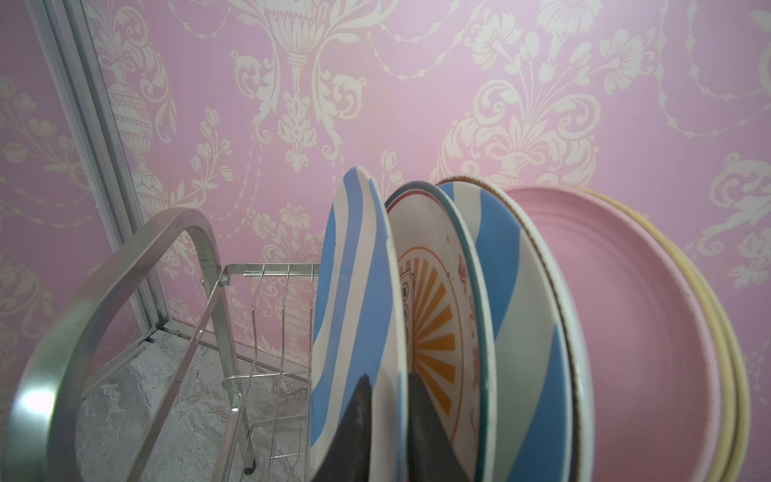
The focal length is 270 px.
Prompt: To fix the centring error on the silver dish rack at pixel (125, 271), should the camera be rotated right or left?
A: left
B: right
Response: A

Prompt: Should a rope on the pink plate at pixel (625, 312) be pulled rightwards to centre it in the frame?
A: no
B: yes
Response: A

